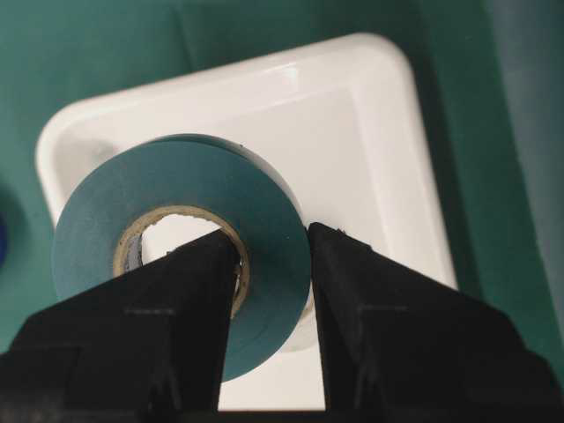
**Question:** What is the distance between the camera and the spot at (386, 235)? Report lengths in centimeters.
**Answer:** Close to 39.5 centimeters.

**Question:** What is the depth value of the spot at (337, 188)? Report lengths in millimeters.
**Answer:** Close to 387 millimeters.

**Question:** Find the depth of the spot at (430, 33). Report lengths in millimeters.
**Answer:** Depth: 385 millimeters.

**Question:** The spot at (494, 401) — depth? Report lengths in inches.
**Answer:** The depth is 3.1 inches.

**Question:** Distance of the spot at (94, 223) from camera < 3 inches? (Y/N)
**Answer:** N

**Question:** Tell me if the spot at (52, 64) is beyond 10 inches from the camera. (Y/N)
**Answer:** Y

